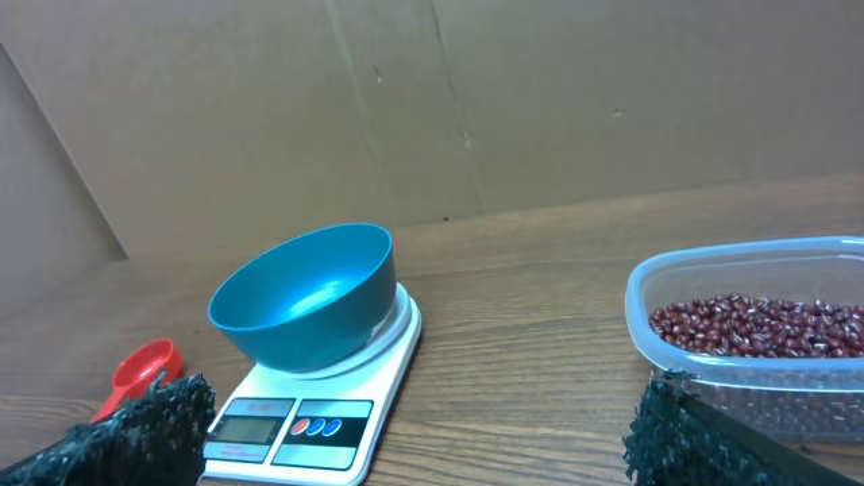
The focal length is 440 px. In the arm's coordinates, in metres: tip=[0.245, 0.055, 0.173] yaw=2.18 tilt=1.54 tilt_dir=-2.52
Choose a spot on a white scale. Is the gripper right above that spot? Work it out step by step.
White scale: at (294, 429)
Spot straight below the gripper: below the image
Gap right in the image ≈ -0.152 m
Gap up in the image ≈ 0.166 m
Image right, in the arm's axes = (cos(yaw), sin(yaw)) = (cos(2.18), sin(2.18)) = (-0.572, 0.820)
Image up, in the arm's axes = (-sin(yaw), cos(yaw)) = (-0.820, -0.572)
Move = gap right × image right + gap up × image up = -0.152 × (-0.572, 0.820) + 0.166 × (-0.820, -0.572) = (-0.049, -0.220) m
New position = tip + move = (0.245, 0.055) + (-0.049, -0.220) = (0.196, -0.165) m
Length of the move = √((-0.049)² + (-0.220)²) = 0.225 m
Lined up (within 0.02 m)? 0.225 ≥ 0.02, so no
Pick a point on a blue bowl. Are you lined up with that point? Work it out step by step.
Blue bowl: at (334, 276)
Spot straight below the gripper: below the image
Gap right in the image ≈ -0.142 m
Gap up in the image ≈ 0.332 m
Image right, in the arm's axes = (cos(yaw), sin(yaw)) = (cos(2.18), sin(2.18)) = (-0.572, 0.820)
Image up, in the arm's axes = (-sin(yaw), cos(yaw)) = (-0.820, -0.572)
Move = gap right × image right + gap up × image up = -0.142 × (-0.572, 0.820) + 0.332 × (-0.820, -0.572) = (-0.191, -0.306) m
New position = tip + move = (0.245, 0.055) + (-0.191, -0.306) = (0.054, -0.251) m
Length of the move = √((-0.191)² + (-0.306)²) = 0.361 m
Lined up (within 0.02 m)? 0.361 ≥ 0.02, so no
